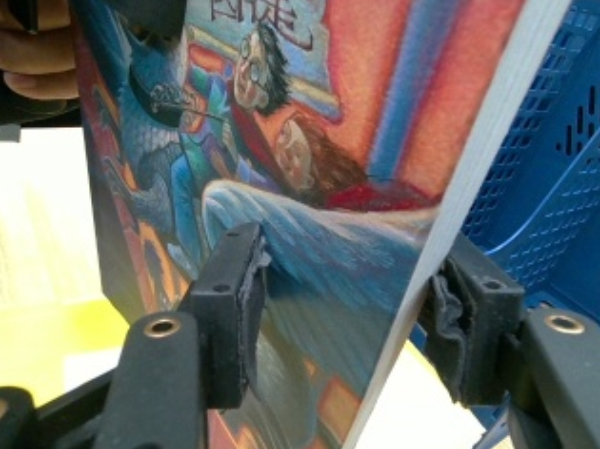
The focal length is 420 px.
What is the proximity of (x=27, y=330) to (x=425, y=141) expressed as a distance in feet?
0.737

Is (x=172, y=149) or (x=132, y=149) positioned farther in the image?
(x=132, y=149)

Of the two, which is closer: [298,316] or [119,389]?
[119,389]

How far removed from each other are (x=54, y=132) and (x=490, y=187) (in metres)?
0.489

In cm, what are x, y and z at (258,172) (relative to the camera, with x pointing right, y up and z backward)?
(-0.9, 1.2, -9.4)

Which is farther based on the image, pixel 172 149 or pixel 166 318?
pixel 172 149

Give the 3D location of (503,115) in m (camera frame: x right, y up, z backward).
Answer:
(0.031, 0.017, -0.063)

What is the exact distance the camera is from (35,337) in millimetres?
207

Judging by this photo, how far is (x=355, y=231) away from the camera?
0.078 meters

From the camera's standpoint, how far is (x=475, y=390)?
7.4 cm

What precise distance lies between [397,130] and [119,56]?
0.110 meters

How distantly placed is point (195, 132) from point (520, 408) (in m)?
0.094

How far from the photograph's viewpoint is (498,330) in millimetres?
71

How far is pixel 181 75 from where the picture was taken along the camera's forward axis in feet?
0.345

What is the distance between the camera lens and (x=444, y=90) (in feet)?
0.196

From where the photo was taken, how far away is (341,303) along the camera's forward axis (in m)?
0.086

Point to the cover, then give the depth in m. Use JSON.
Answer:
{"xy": [301, 168], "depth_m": 0.084}

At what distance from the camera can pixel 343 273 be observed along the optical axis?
8.3 centimetres
